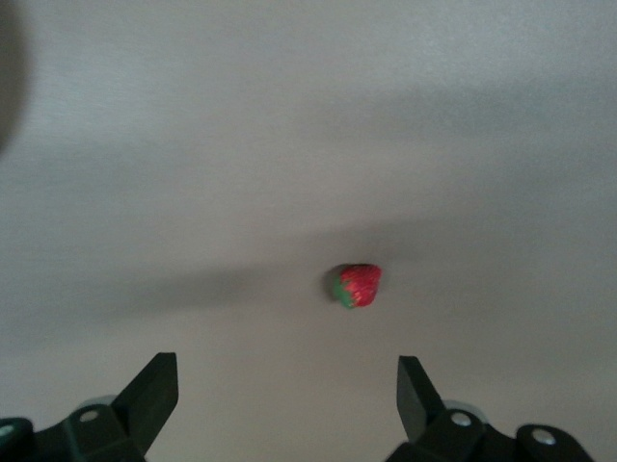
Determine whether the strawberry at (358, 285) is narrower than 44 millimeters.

yes

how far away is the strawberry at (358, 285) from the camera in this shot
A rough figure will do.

264 millimeters

